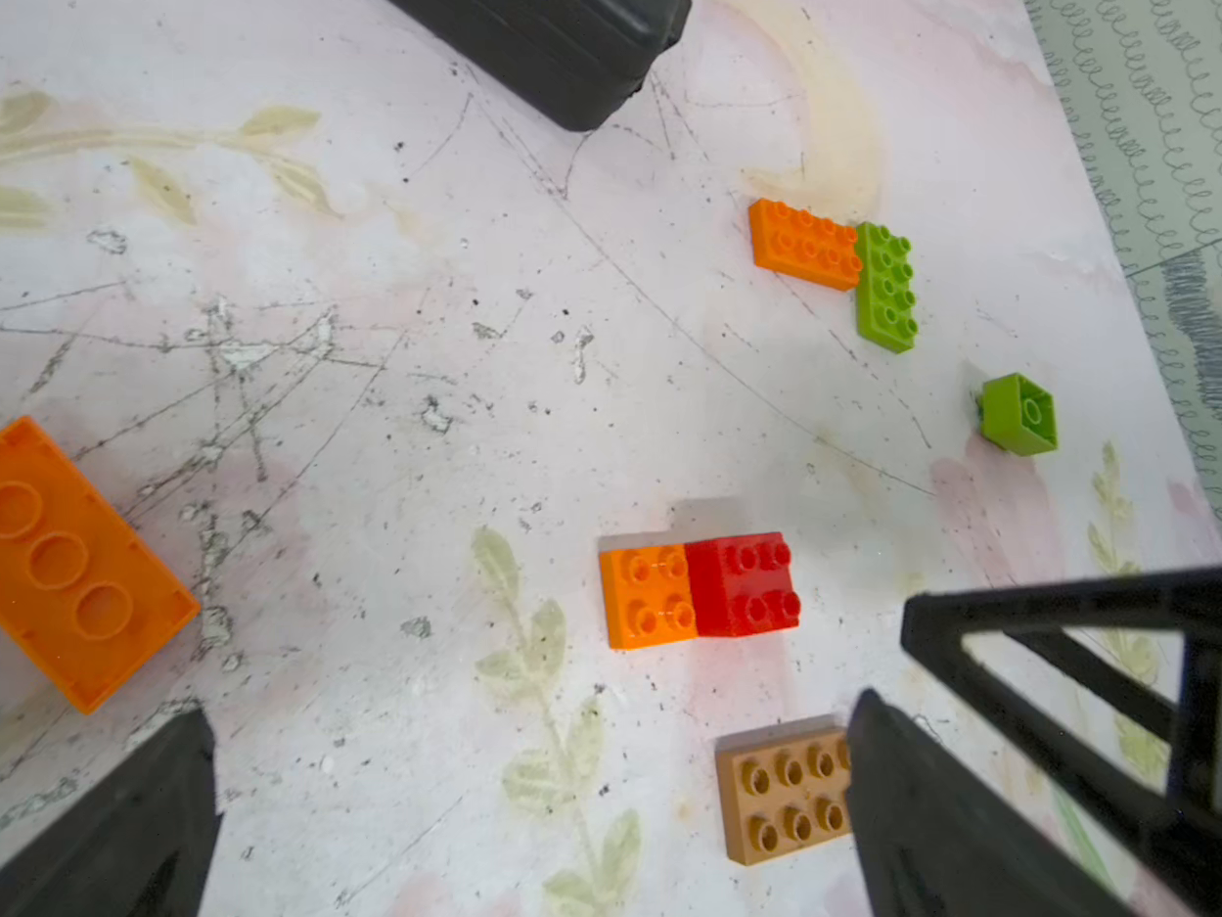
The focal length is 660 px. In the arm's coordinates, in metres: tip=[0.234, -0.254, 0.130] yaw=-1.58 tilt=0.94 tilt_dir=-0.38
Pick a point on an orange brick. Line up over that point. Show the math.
Orange brick: pixel (11, 517)
Going straight down, the gripper lands at: (357, 706)
Gap right in the picture ≈ -0.090 m
Gap up in the picture ≈ 0.042 m
Picture right, in the arm's axes = (cos(yaw), sin(yaw)) = (cos(-1.58), sin(-1.58)) = (-0.009, -1.000)
Picture up, in the arm's axes = (-sin(yaw), cos(yaw)) = (1.000, -0.009)
Move = gap right × picture right + gap up × picture up = -0.090 × (-0.009, -1.000) + 0.042 × (1.000, -0.009) = (0.043, 0.090) m
Goal = tip + move = (0.234, -0.254) + (0.043, 0.090) = (0.277, -0.164) m
Length of the move = √(0.043² + 0.090²) = 0.100 m
Lined up before moving (within 0.02 m)? 0.100 ≥ 0.02, so no
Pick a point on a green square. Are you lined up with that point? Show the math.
Green square: pixel (1015, 406)
Going straight down, the gripper lands at: (357, 706)
Gap right in the picture ≈ 0.332 m
Gap up in the picture ≈ 0.128 m
Picture right, in the arm's axes = (cos(yaw), sin(yaw)) = (cos(-1.58), sin(-1.58)) = (-0.009, -1.000)
Picture up, in the arm's axes = (-sin(yaw), cos(yaw)) = (1.000, -0.009)
Move = gap right × picture right + gap up × picture up = 0.332 × (-0.009, -1.000) + 0.128 × (1.000, -0.009) = (0.125, -0.333) m
Goal = tip + move = (0.234, -0.254) + (0.125, -0.333) = (0.359, -0.587) m
Length of the move = √(0.125² + (-0.333)²) = 0.356 m
Lined up (within 0.02 m)? 0.356 ≥ 0.02, so no
